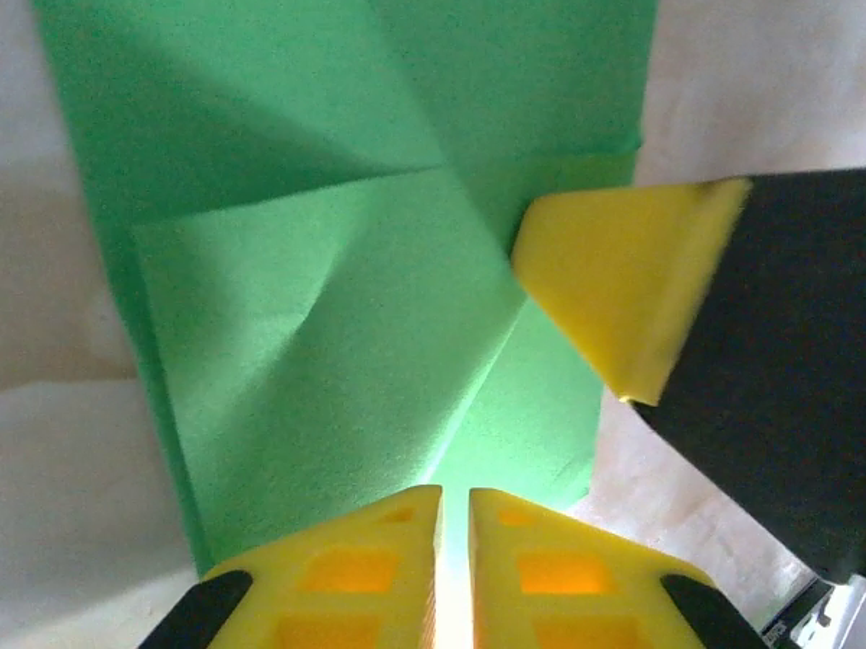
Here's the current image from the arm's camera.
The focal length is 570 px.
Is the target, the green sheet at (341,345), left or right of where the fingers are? left
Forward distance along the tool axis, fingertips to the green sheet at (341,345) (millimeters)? 10
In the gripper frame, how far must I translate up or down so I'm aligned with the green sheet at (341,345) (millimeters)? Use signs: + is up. 27
